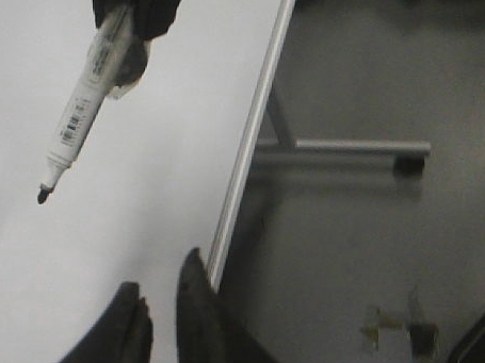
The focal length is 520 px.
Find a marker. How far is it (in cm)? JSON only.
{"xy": [112, 42], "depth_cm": 23.9}
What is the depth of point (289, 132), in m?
1.183
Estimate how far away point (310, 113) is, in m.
1.364
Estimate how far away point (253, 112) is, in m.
0.525
